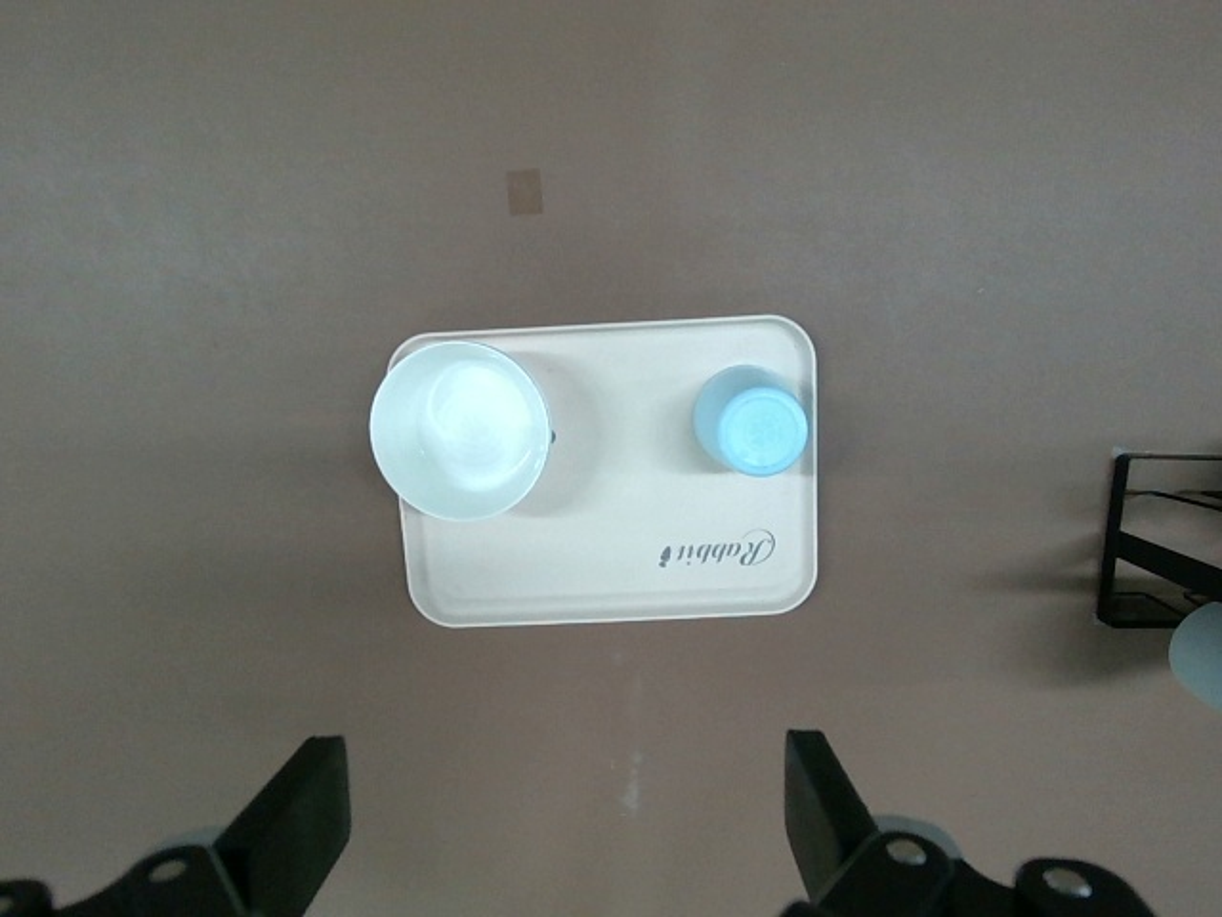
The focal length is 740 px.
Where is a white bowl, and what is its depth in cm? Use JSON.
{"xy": [455, 430], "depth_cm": 53.1}
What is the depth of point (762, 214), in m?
0.518
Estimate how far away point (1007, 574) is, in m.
0.558
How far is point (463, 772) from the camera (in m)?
0.596
